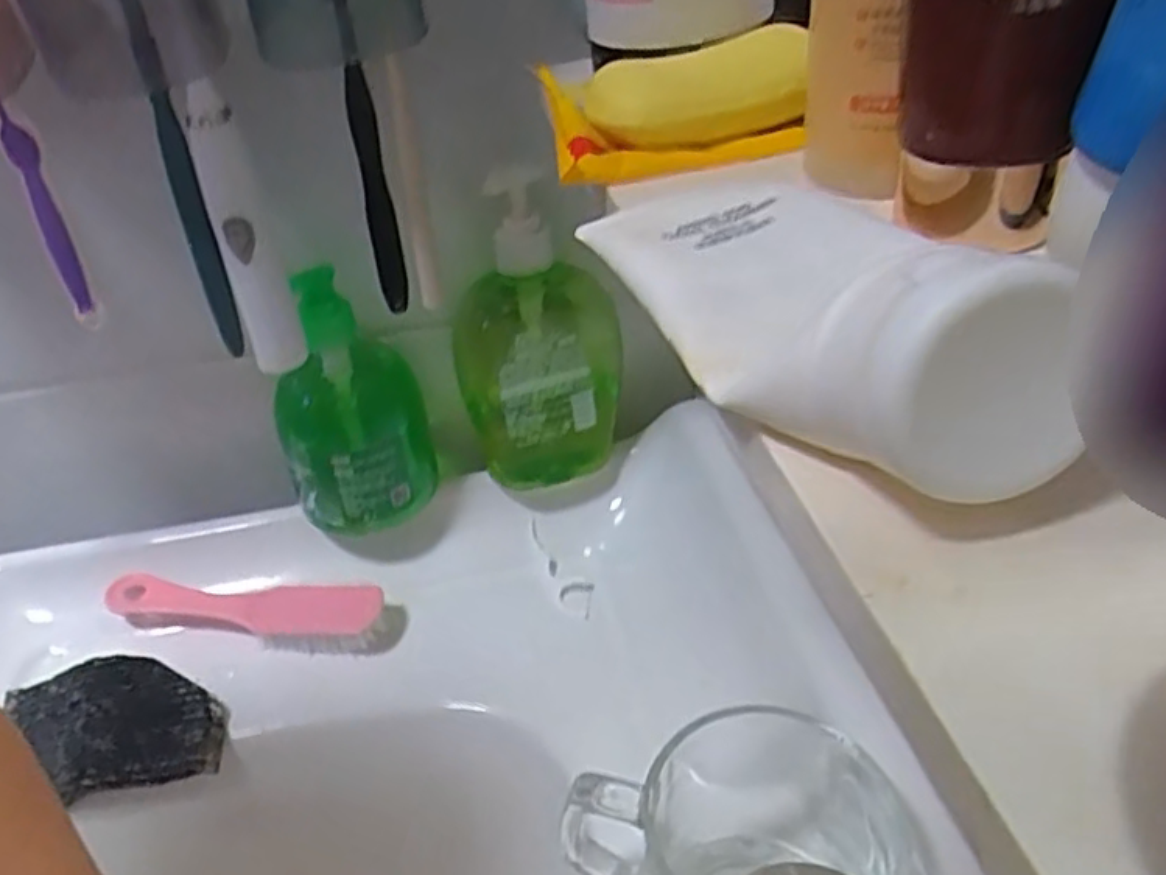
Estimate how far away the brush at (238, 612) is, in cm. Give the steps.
Edges: (104, 604), (383, 619)
Actual span across the view ≈ 15.9 cm
Span in the image = √((383 − 104)² + (619 − 604)²) = 279 px
Focal length ≈ 880 px
Distance from the camera = focal length × actual span / span in the image = 880 × 15.9 / 279 = 50.2 cm
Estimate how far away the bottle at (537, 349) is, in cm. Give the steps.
Edges: (518, 168), (547, 487)
Actual span across the view ≈ 18.4 cm
Span in the image = √((547 − 518)² + (487 − 168)²) = 320 px
Distance from the camera = focal length × actual span / span in the image = 880 × 18.4 / 320 = 50.6 cm
